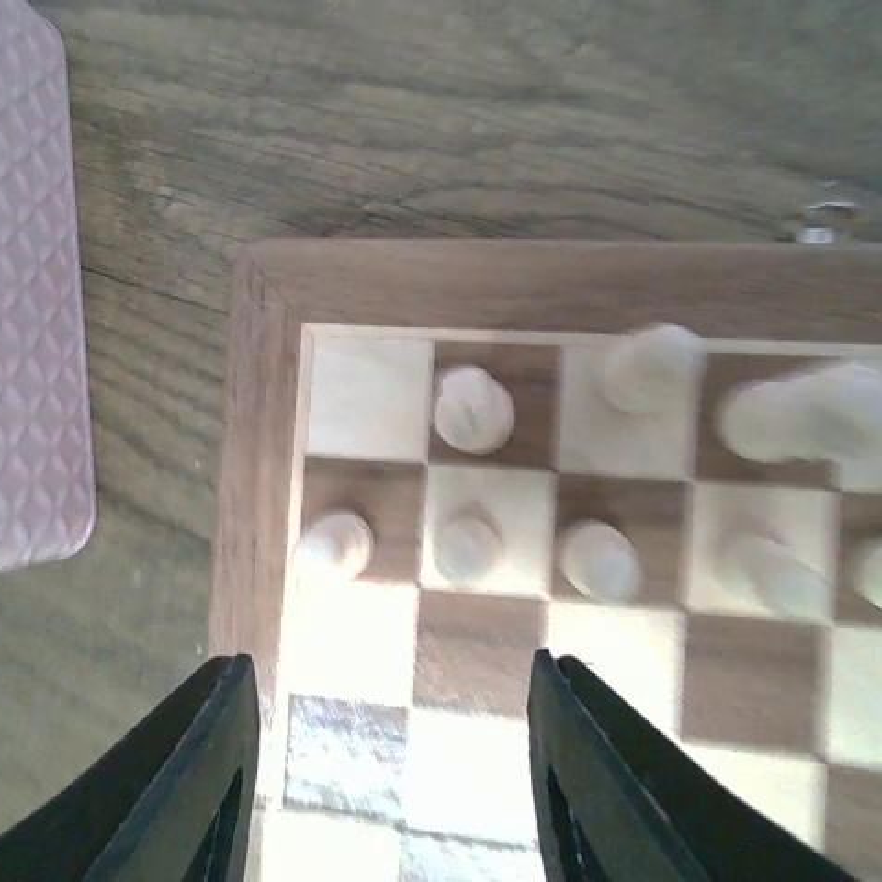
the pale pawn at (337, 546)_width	1.8 centimetres.
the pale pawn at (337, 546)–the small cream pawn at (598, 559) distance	6.1 centimetres.
